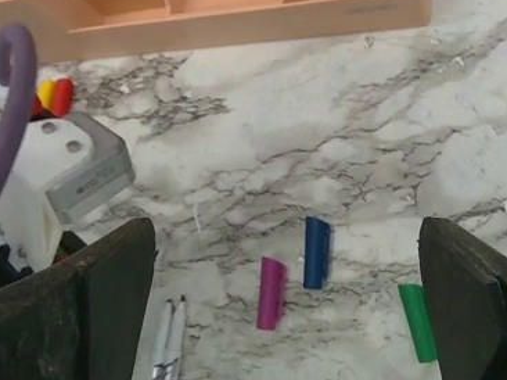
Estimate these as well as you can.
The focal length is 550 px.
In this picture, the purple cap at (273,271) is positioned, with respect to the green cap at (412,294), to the left.
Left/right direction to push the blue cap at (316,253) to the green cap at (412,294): right.
